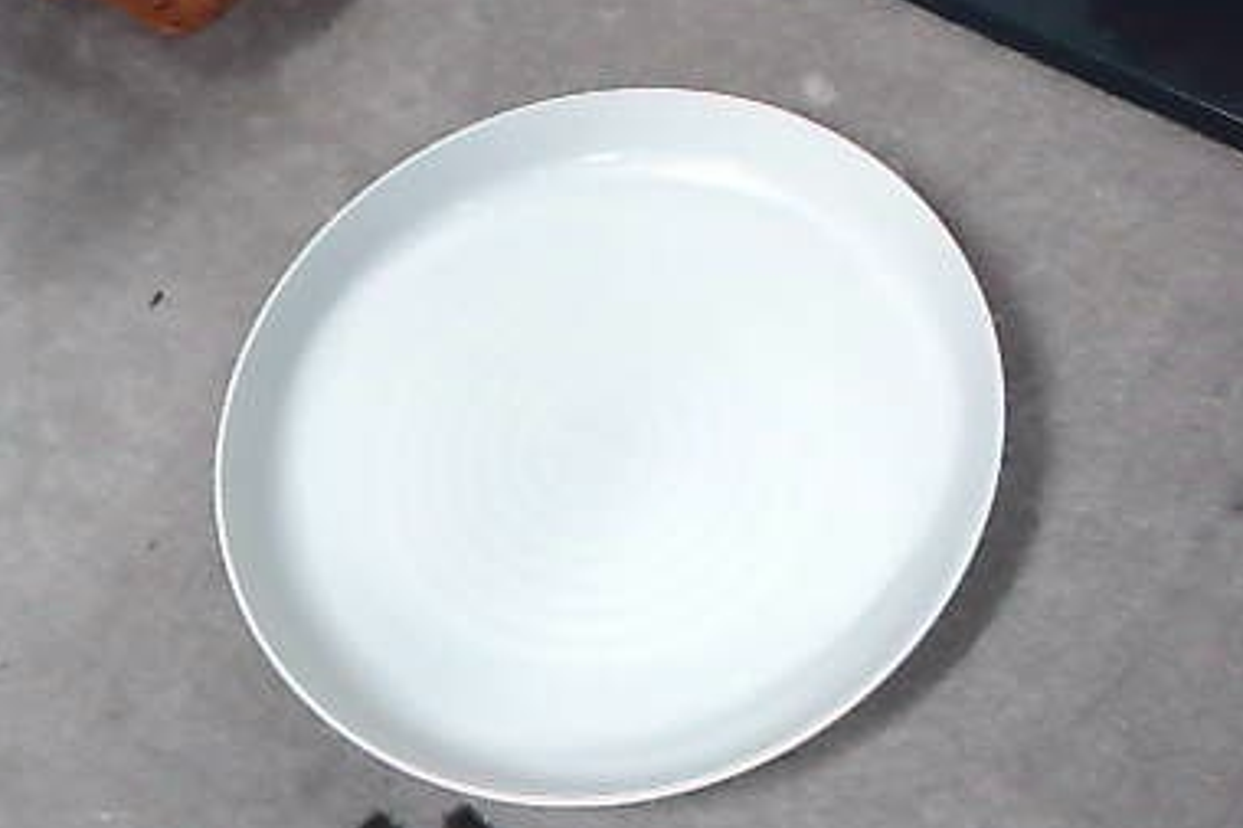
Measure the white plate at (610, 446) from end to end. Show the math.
Real size: about 18.4 cm
Edge pixels: (220, 448), (999, 448)
Size in pixels = 999 - 220 = 779 px
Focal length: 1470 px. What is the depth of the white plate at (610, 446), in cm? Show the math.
Depth = focal length * real size / size in pixels = 1470 * 18.4 / 779 = 34.7 cm
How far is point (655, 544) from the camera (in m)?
0.343
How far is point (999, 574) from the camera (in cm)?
32.1
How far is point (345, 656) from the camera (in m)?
0.350
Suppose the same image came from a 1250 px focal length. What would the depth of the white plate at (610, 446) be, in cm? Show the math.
Depth = focal length * real size / size in pixels = 1250 * 18.4 / 779 = 29.5 cm
